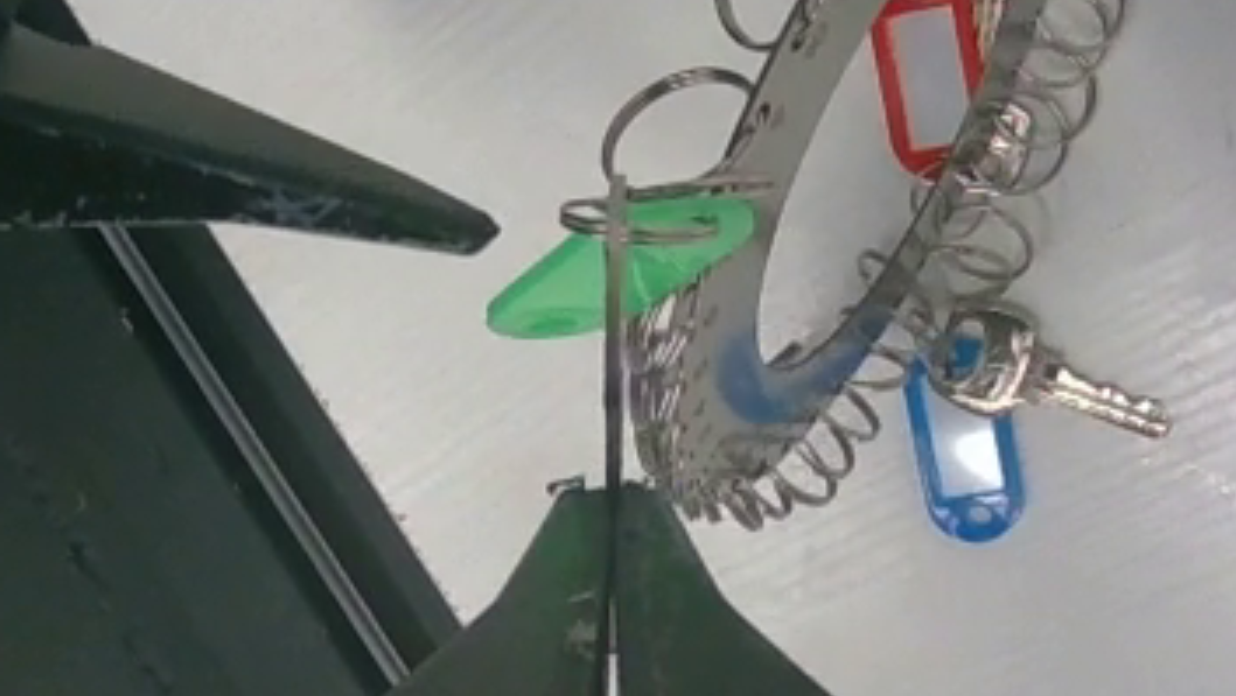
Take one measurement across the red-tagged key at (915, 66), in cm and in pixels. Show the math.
Actual size ≈ 2.2 cm
Endpoints: (876, 72), (980, 57)
Size in pixels = √((980 − 876)² + (72 − 57)²) = 105 px
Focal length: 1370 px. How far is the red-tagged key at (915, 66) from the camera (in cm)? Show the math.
Distance = focal length × actual size ÷ size in pixels = 1370 × 2.2 ÷ 105 = 28.7 cm
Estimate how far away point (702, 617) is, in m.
0.104
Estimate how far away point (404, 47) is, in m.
0.335
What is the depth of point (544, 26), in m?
0.322
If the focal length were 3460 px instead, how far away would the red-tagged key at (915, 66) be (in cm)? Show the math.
Distance = focal length × actual size ÷ size in pixels = 3460 × 2.2 ÷ 105 = 72.5 cm
